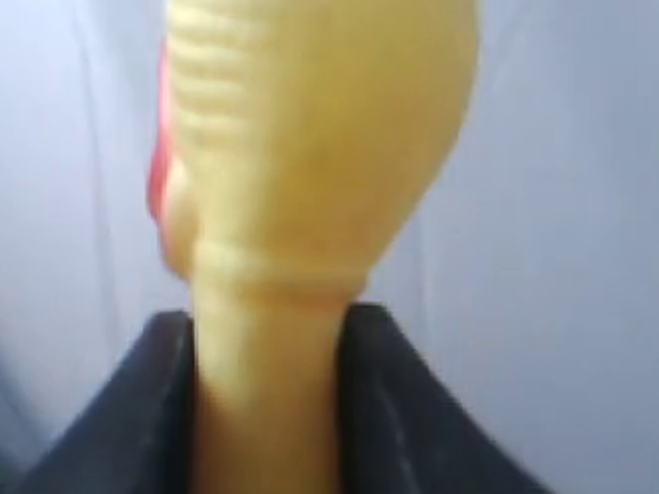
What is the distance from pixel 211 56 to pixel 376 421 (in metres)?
0.039

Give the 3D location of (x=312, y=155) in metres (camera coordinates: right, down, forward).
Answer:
(-0.002, -0.009, 0.098)

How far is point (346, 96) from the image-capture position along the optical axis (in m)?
0.096

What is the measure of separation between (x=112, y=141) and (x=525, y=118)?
362mm

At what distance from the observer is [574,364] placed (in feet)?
2.553

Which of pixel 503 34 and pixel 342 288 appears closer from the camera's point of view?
pixel 342 288

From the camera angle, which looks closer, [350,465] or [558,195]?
[350,465]

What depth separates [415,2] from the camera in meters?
0.096

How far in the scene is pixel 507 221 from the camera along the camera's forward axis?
29.22 inches

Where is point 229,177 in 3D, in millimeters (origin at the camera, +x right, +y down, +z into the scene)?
(-10, -7, 100)

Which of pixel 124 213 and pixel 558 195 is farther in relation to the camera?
pixel 124 213

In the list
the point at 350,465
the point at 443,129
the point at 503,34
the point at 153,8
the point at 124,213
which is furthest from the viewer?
the point at 124,213

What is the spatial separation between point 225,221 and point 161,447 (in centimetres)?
2.5

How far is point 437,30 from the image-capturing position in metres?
0.099

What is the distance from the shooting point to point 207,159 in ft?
0.332

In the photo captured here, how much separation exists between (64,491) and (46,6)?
80.4 centimetres

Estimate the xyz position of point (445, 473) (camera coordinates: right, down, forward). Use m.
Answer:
(0.009, 0.018, 0.082)

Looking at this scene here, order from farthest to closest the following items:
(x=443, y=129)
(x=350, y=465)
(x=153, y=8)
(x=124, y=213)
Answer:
(x=124, y=213) → (x=153, y=8) → (x=443, y=129) → (x=350, y=465)

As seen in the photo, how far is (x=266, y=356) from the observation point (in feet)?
0.336

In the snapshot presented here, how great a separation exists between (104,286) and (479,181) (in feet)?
1.262

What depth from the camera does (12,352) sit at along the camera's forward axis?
102.5cm

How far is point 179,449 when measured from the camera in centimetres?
8.6

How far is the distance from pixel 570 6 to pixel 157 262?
16.88 inches
